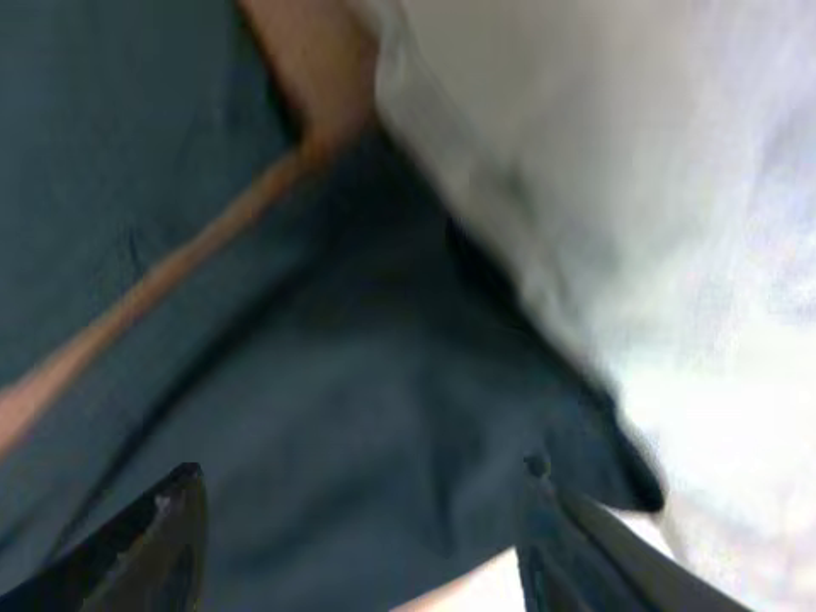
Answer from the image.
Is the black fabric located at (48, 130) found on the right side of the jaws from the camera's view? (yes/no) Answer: no
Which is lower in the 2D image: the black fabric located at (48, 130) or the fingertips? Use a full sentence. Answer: The fingertips are lower in the 2D image.
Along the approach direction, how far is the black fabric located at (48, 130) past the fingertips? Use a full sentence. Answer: Along the gripper's pointing direction, the black fabric located at (48, 130) lies ahead of the fingertips by 12.0 centimetres.
